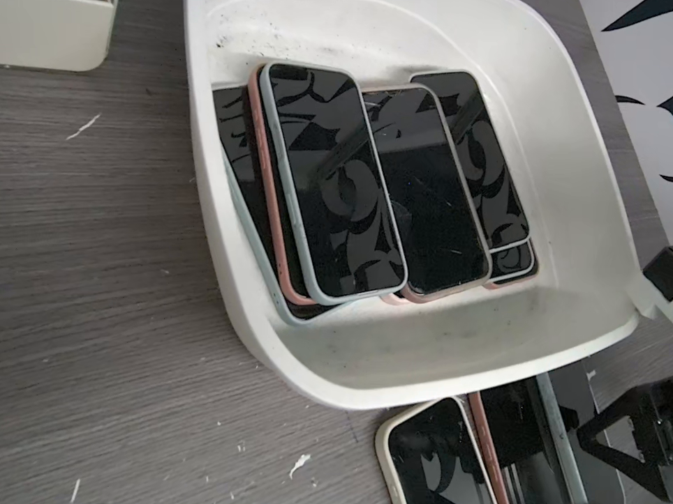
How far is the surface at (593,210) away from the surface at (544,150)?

Around 0.069 metres

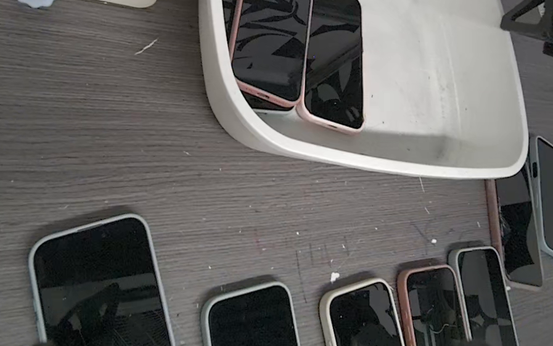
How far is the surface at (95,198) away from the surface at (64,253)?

Around 0.038 metres

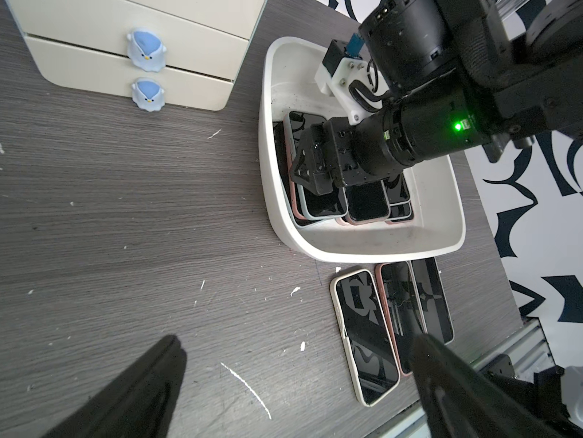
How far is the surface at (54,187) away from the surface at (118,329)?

Around 0.133 metres

